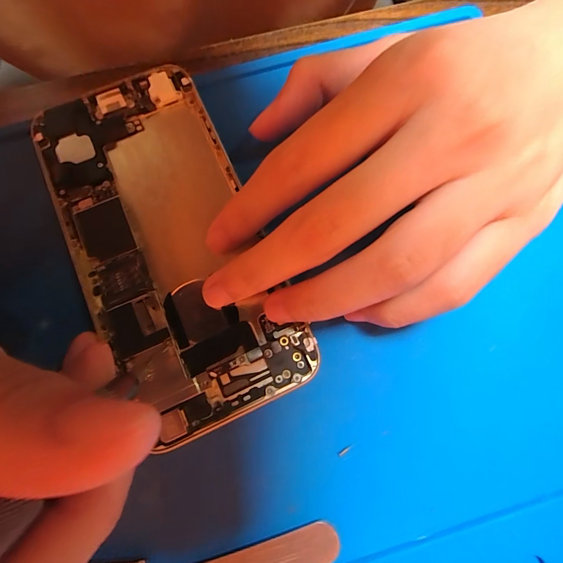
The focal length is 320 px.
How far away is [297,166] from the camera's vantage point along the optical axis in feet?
0.281

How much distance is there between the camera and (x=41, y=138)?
12.3 centimetres

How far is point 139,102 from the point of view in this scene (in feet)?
0.426

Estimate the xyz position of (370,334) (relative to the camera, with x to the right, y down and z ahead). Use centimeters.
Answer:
(3.1, 1.9, 11.1)

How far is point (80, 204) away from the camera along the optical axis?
0.388 feet

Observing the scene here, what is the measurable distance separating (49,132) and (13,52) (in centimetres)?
12.9

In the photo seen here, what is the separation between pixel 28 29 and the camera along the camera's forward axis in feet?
0.609

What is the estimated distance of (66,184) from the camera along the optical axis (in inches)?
4.72

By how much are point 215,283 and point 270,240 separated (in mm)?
27

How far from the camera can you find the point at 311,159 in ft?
0.277

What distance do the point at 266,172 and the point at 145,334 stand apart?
6.7 cm

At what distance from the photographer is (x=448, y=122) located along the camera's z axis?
0.242 ft

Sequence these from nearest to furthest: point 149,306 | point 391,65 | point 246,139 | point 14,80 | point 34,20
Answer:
point 391,65
point 149,306
point 246,139
point 34,20
point 14,80

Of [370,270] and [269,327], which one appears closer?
[370,270]

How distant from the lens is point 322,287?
8.9cm

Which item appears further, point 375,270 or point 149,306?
point 149,306

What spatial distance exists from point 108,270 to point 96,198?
1.13 inches

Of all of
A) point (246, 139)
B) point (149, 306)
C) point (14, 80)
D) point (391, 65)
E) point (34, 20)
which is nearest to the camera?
point (391, 65)

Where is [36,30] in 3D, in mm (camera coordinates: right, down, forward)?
(-146, -149, 188)

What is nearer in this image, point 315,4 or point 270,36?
point 270,36

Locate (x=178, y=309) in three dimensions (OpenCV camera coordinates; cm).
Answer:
(-3.7, 1.0, 11.3)

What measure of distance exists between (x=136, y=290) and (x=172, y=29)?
0.184 metres

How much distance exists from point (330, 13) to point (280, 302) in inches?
8.40
